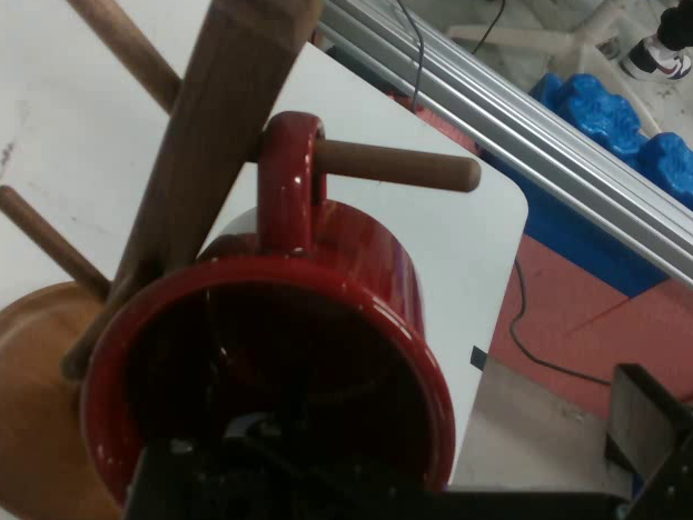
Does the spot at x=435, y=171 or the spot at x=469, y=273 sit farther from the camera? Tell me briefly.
The spot at x=469, y=273 is the more distant one.
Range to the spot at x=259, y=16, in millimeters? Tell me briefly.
The depth is 154 mm.
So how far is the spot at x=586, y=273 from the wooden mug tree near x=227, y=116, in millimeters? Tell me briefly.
The distance is about 965 mm.
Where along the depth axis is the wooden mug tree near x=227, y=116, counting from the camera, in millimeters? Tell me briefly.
Looks like 177 mm.
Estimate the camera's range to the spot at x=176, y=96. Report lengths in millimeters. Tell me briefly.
Roughly 188 mm.
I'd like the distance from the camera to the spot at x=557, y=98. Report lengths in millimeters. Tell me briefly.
Looks like 937 mm.
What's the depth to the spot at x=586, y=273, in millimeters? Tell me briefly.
Around 1051 mm.
